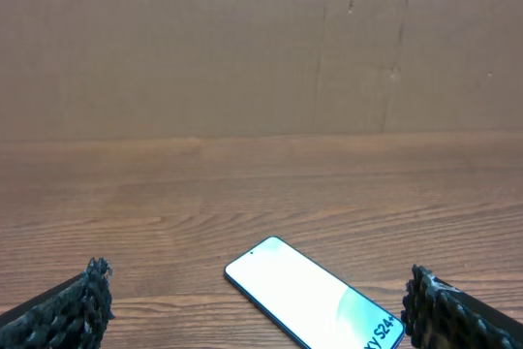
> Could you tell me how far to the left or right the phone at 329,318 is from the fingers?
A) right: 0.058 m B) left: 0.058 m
A)
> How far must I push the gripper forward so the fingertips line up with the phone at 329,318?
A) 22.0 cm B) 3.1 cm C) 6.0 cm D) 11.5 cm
D)
